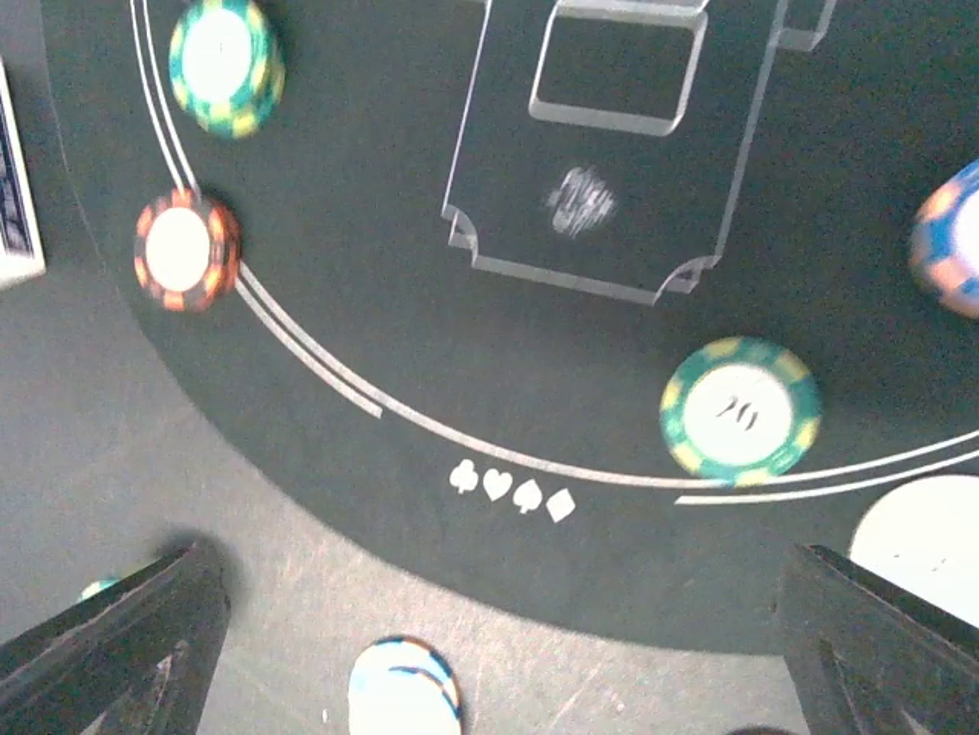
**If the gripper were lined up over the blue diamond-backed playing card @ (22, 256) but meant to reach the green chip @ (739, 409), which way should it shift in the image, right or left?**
right

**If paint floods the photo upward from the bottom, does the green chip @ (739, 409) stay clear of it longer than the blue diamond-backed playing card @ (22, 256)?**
no

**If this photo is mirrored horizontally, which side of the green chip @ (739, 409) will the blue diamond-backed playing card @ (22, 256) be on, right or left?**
right

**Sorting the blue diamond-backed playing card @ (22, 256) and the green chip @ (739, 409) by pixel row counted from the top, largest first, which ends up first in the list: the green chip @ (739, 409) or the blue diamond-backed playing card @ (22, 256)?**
the green chip

